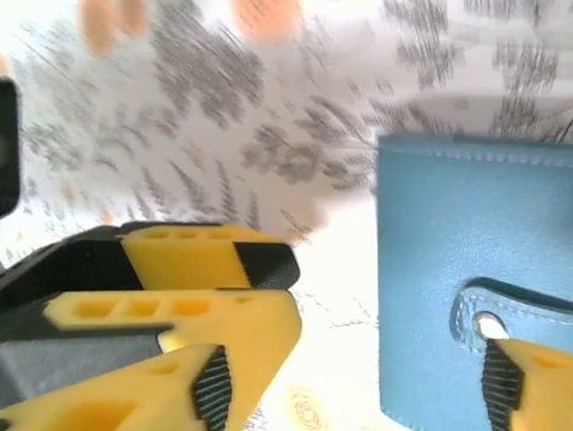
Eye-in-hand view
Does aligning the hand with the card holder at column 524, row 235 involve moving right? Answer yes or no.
yes
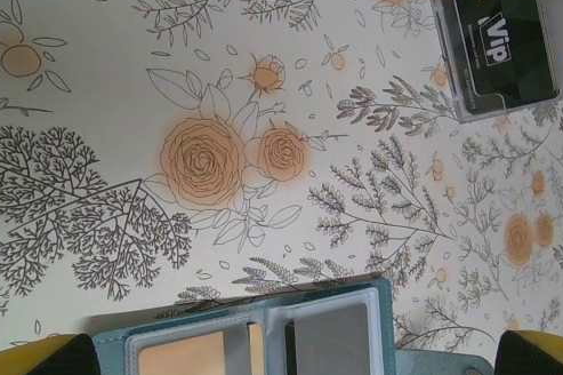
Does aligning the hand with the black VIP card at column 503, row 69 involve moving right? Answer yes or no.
yes
